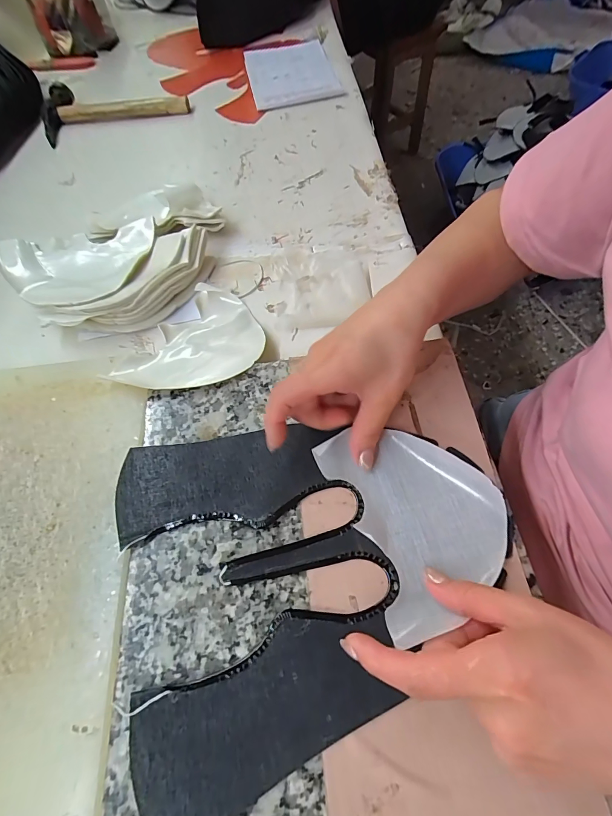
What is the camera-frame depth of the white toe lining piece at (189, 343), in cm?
35.6
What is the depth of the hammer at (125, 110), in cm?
59.5
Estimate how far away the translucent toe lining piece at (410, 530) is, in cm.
26.0
